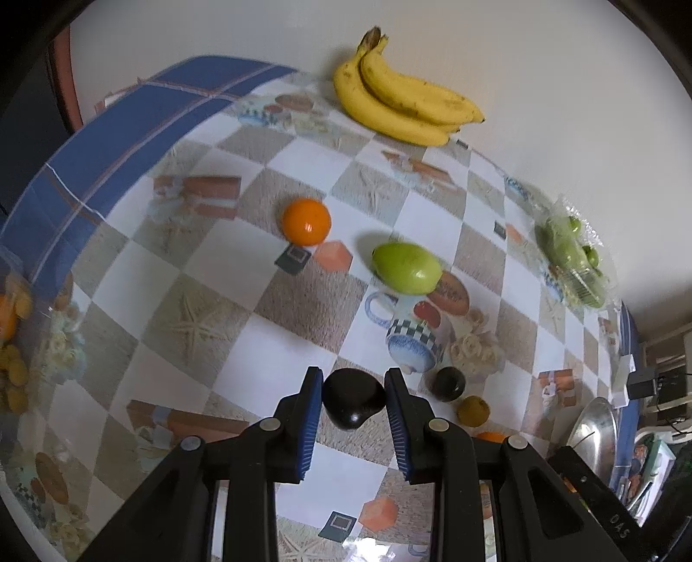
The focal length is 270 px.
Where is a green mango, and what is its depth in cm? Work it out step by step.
Position in the image: (407, 268)
Opposite edges: (404, 293), (408, 243)
Apparent span = sqrt((408 - 404)**2 + (293 - 243)**2) = 50 px
Actual span ~ 3.8 cm
Depth = focal length * actual span / apparent span = 270 * 3.8 / 50 = 20.5 cm
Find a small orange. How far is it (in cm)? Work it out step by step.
Position in the image: (306, 223)
Opposite edges: (282, 222), (331, 222)
Apparent span = 331 - 282 = 49 px
Actual span ~ 3.6 cm
Depth = focal length * actual span / apparent span = 270 * 3.6 / 49 = 19.8 cm
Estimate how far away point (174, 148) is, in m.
0.203
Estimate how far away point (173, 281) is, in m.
0.167
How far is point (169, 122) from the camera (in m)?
0.213
